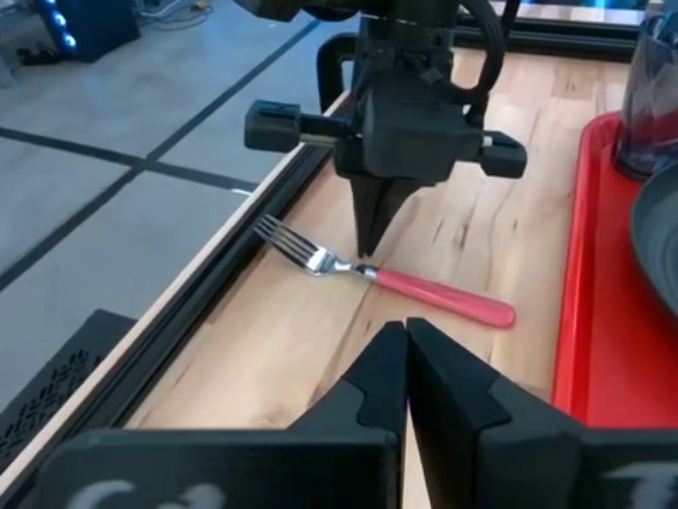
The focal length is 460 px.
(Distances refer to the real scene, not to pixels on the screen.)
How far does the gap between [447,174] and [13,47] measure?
369.0 centimetres

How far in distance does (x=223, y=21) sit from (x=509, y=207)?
10.957ft

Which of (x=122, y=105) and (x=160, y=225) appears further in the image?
(x=122, y=105)

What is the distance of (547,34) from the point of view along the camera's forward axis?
0.576 meters

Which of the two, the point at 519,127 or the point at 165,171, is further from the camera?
the point at 165,171

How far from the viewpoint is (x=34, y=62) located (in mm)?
2942

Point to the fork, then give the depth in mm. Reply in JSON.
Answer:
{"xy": [390, 277], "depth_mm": 322}

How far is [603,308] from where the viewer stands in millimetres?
292

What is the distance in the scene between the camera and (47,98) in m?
2.572

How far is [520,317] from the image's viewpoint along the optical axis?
0.977ft

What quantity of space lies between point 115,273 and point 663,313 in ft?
5.217

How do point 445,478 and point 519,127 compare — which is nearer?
point 445,478

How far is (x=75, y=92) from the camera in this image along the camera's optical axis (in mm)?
2588

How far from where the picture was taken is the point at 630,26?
0.561m

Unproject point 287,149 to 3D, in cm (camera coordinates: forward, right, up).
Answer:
(28.7, -3.2, 6.5)

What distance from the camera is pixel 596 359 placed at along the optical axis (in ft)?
0.878

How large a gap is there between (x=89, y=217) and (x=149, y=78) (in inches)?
47.91

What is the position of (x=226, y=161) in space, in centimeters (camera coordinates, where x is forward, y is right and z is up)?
(196.6, -47.3, 39.2)
